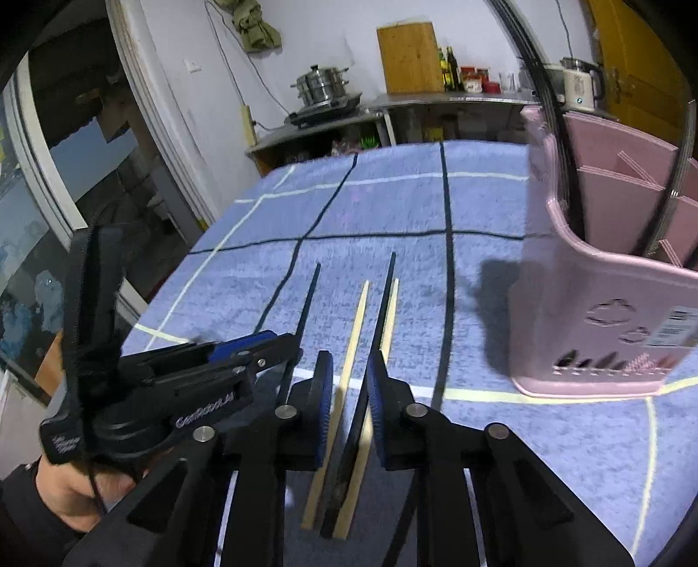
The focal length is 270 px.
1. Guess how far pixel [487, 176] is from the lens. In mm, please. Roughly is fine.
310 millimetres
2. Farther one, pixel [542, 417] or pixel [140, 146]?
Pixel [140, 146]
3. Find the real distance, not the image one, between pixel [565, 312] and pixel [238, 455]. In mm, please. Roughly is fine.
129 millimetres
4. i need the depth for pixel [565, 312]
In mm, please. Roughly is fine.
84 millimetres
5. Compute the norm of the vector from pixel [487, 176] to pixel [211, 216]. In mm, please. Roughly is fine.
1264 millimetres
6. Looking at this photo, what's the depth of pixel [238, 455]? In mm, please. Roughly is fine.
61 millimetres
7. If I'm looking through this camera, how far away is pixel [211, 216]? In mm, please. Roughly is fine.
1193 millimetres
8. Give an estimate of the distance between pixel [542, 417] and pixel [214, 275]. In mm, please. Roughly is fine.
366 millimetres
